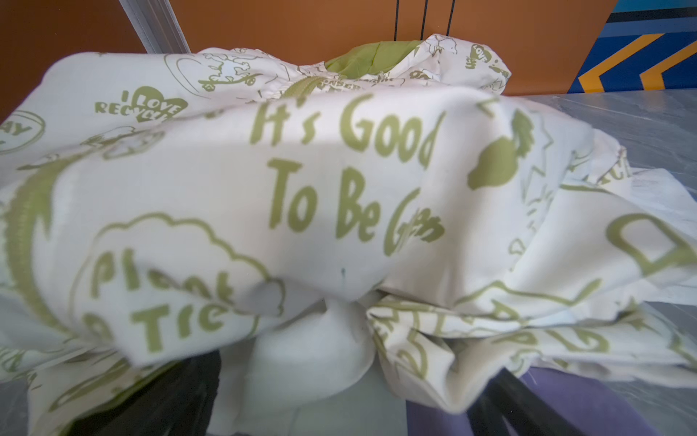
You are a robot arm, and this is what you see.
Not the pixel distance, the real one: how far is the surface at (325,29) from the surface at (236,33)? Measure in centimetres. ~13.5 cm.
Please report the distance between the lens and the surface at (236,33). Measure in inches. ~14.4 in.
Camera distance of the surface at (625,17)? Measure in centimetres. ~31.9 cm.
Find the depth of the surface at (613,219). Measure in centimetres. ~6.9 cm.
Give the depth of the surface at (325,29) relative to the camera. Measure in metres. ~0.355 m.
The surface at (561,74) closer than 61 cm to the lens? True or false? True.
